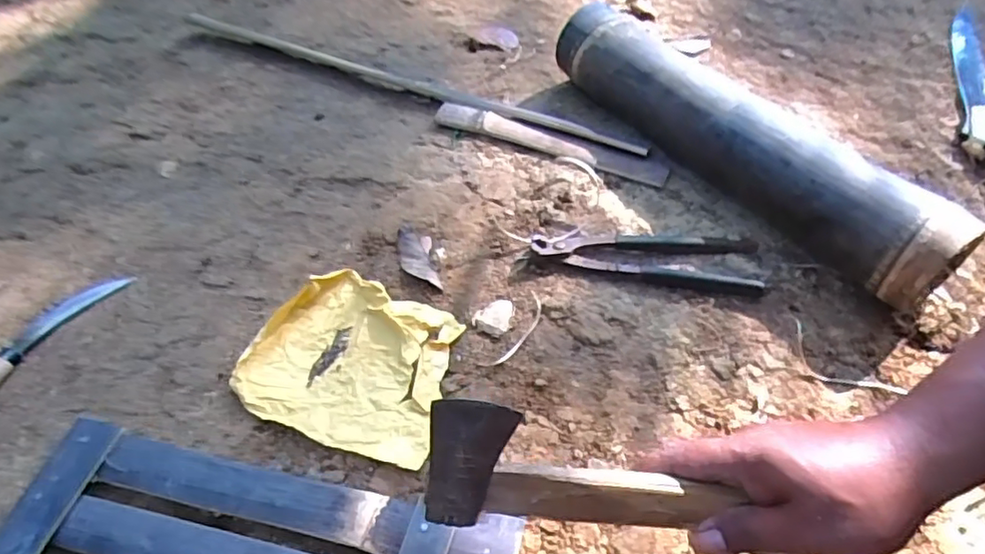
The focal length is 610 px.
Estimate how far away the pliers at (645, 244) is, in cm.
58.0
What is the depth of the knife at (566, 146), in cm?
68.7
